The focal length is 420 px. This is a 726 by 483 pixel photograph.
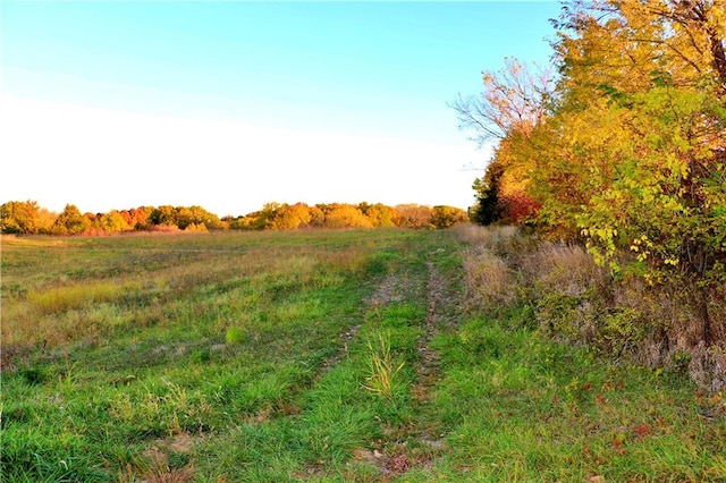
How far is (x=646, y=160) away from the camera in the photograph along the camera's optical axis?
4684 mm

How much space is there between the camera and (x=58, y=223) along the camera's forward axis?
6128 cm

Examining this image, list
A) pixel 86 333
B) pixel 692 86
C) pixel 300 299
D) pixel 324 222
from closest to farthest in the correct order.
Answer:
pixel 692 86 → pixel 86 333 → pixel 300 299 → pixel 324 222

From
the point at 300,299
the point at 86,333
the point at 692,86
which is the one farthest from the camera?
the point at 300,299

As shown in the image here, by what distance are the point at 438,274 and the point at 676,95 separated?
1046 cm

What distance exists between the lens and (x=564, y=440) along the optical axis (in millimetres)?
4051

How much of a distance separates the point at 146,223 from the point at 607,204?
272 feet

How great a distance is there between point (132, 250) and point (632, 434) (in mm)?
34764

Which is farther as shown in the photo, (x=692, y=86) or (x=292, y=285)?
(x=292, y=285)

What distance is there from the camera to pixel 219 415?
199 inches

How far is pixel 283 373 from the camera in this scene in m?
6.15

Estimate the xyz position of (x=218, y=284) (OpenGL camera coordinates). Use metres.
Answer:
(-4.89, -1.44, -14.35)

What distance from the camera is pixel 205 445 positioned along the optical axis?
4.37m

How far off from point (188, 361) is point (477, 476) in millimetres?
5372

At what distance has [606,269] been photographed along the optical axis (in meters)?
8.14

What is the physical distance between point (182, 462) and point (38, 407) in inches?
92.4

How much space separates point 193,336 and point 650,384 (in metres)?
7.91

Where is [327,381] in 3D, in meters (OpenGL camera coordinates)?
(-0.50, -1.97, -5.96)

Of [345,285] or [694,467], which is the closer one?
[694,467]

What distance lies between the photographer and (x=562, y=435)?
13.6 ft

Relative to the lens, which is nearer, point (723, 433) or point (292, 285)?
point (723, 433)

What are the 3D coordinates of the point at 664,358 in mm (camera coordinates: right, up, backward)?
(3882, -1513, -5473)

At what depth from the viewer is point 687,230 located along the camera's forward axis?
527cm
